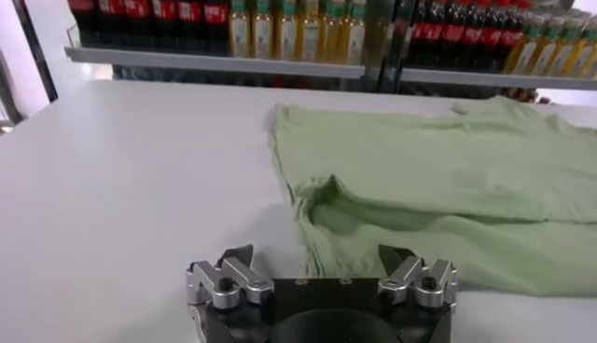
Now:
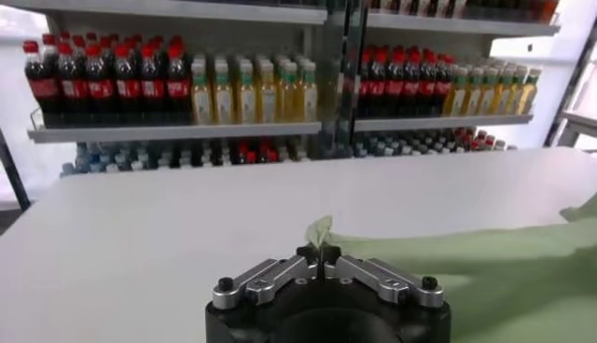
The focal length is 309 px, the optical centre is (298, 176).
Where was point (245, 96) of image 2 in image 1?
[286, 28]
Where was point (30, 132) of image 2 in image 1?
[67, 49]
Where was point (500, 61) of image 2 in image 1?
[585, 14]
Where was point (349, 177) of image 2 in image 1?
[396, 111]
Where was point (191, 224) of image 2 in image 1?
[217, 132]
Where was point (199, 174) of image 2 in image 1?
[230, 91]
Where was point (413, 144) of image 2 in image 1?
hidden
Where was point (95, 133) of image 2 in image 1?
[130, 57]
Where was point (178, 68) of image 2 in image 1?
out of view
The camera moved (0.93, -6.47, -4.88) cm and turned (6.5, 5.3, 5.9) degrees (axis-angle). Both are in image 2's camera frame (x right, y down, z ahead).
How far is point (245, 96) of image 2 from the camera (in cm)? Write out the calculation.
In image 1: (286, 28)
Lens distortion: small
With the camera's turn undone = (286, 28) rotated by (-6.5, -5.3, -5.9) degrees = (246, 71)
Disparity in y = 71 - 96 = -25 px
Pixels from centre = 71 - 176 = -105 px
Depth = (focal length * move down - pixels from centre * move ahead) / disparity = (309 * (-6.47) - (-105) * (-4.88)) / (-25) = (-1999.23 - 512.4) / (-25) = -2511.63 / (-25) = 100.5 cm
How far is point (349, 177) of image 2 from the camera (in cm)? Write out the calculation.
In image 1: (396, 111)
Lens distortion: small
With the camera's turn undone = (396, 111) rotated by (-6.5, -5.3, -5.9) degrees = (359, 140)
Disparity in y = 140 - 177 = -37 px
Pixels from centre = 140 - 176 = -36 px
Depth = (focal length * move down - pixels from centre * move ahead) / disparity = (309 * (-6.47) - (-36) * (-4.88)) / (-37) = (-1999.23 - 175.68) / (-37) = -2174.91 / (-37) = 58.8 cm
